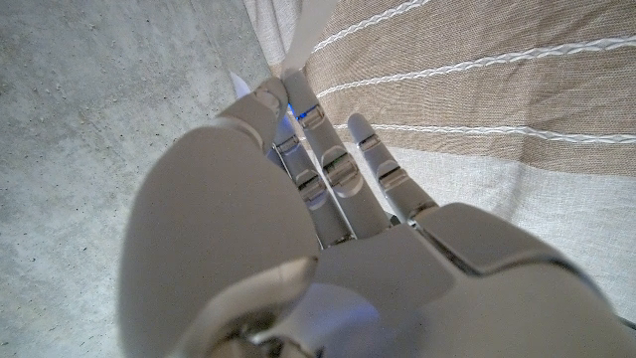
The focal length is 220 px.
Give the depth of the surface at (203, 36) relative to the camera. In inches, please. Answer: Estimated at 24.9 in.
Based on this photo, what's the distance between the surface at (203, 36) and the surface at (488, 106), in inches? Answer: ~28.1 in
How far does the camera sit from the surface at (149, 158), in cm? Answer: Around 61.5 cm.
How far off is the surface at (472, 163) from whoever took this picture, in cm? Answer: Around 44.6 cm.
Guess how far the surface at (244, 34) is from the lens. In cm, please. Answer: 70.3 cm, roughly.
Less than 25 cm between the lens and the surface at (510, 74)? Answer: Nope
